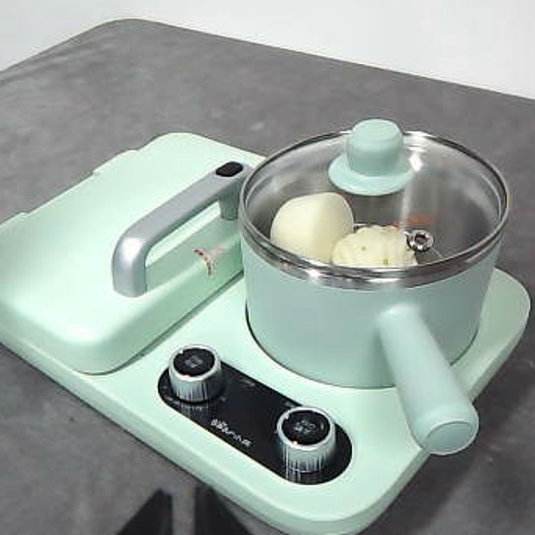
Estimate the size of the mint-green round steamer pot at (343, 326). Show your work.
True size ≈ 15.6 cm
Opposite edges: (348, 387), (385, 122)
Size in the image = √((385 − 348)² + (387 − 122)²) = 268 px
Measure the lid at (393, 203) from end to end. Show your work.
True size ≈ 15.5 cm
Opposite edges: (241, 203), (509, 203)
Size in the image = 509 − 241 = 268 px
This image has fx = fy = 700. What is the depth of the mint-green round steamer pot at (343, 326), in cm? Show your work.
Distance = focal length × true size / size in the image = 700 × 15.6 / 268 = 40.7 cm
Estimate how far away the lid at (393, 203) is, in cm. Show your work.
Distance = focal length × true size / size in the image = 700 × 15.5 / 268 = 40.5 cm
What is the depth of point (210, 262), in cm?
50.0
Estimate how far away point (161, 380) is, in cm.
45.6
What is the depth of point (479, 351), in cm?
44.7
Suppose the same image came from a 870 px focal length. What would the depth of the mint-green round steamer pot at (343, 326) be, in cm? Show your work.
Distance = focal length × true size / size in the image = 870 × 15.6 / 268 = 50.6 cm
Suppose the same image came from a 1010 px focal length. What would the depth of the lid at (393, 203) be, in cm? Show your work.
Distance = focal length × true size / size in the image = 1010 × 15.5 / 268 = 58.4 cm
